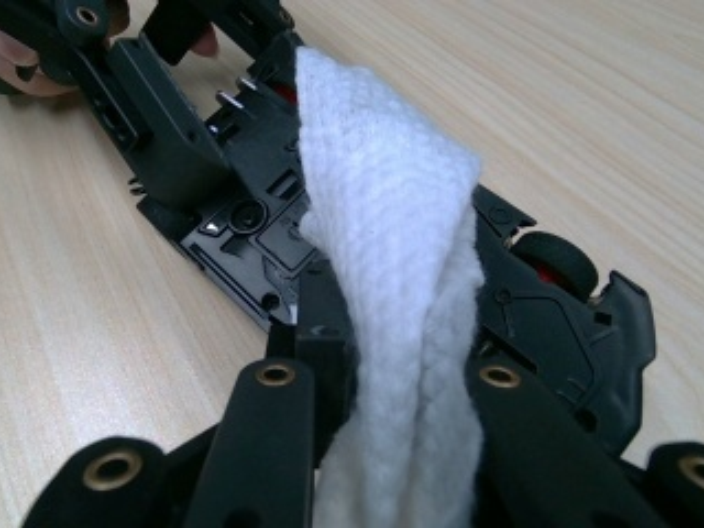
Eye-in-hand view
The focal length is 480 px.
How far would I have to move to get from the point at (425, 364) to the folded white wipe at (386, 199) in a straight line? 29 millimeters.
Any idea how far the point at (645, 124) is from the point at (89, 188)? 219 millimeters.
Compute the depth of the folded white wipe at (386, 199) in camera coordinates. 85 millimeters.
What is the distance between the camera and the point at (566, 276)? 123 millimeters.
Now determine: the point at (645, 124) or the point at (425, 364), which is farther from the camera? The point at (645, 124).
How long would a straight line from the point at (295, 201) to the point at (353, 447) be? 63 millimeters.
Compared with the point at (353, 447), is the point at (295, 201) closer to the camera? No.
